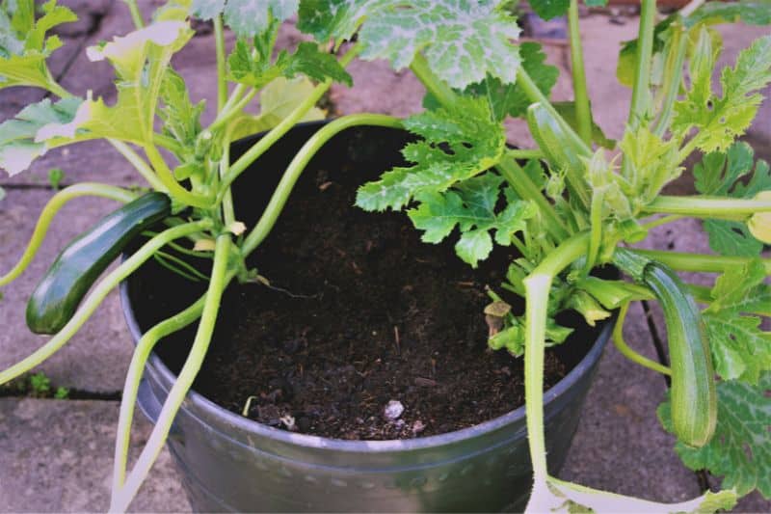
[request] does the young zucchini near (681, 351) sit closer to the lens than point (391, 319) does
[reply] Yes
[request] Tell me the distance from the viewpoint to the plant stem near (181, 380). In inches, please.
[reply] Looks like 40.1 inches.
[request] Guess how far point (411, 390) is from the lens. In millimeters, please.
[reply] Around 1158 millimeters.
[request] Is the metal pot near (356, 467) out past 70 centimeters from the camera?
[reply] Yes
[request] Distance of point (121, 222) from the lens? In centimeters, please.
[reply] 113.3 centimeters, roughly.
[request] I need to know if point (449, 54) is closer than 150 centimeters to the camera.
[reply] Yes
